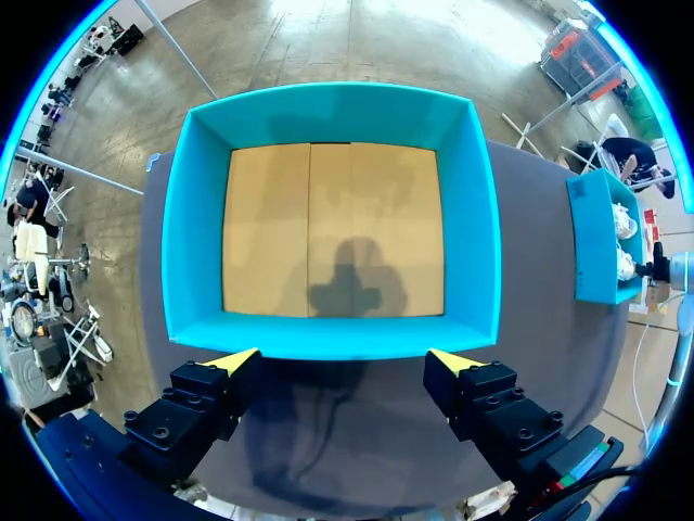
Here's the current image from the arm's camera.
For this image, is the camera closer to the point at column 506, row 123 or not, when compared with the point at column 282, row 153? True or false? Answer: false
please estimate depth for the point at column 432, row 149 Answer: around 13.2 inches
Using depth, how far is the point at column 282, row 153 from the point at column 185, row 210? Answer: around 7.1 inches
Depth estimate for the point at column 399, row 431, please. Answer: around 13.5 inches
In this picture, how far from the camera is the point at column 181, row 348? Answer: around 13.4 inches
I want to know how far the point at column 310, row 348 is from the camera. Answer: around 8.3 inches
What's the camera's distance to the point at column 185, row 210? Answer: around 9.3 inches
